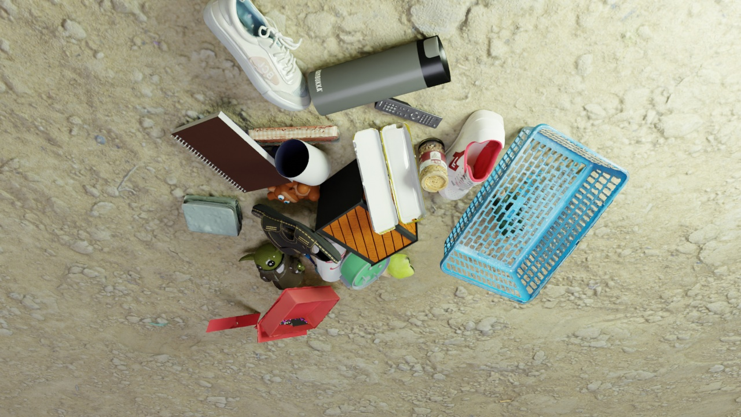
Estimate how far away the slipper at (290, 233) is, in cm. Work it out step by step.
Opposite edges: (251, 211), (341, 258)
Actual size across the view ≈ 22.8 cm
Apparent size = √((341 - 251)² + (258 - 211)²) = 102 px
Focal length ≈ 530 px
Distance from the camera = focal length × actual size / apparent size = 530 × 22.8 / 102 = 118.5 cm
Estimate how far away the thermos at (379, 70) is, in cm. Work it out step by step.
Opposite edges: (309, 95), (446, 58)
Actual size across the view ≈ 25.2 cm
Apparent size = √((446 - 309)² + (95 - 58)²) = 142 px
Distance from the camera = focal length × actual size / apparent size = 530 × 25.2 / 142 = 94.1 cm
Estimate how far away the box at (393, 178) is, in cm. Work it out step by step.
Opposite edges: (371, 127), (394, 228)
Actual size across the view ≈ 20.7 cm
Apparent size = √((394 - 371)² + (228 - 127)²) = 104 px
Distance from the camera = focal length × actual size / apparent size = 530 × 20.7 / 104 = 105.5 cm
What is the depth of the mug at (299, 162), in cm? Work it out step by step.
Opposite edges: (274, 162), (329, 162)
Actual size across the view ≈ 11.3 cm
Apparent size = 329 - 274 = 55 px
Distance from the camera = focal length × actual size / apparent size = 530 × 11.3 / 55 = 108.9 cm
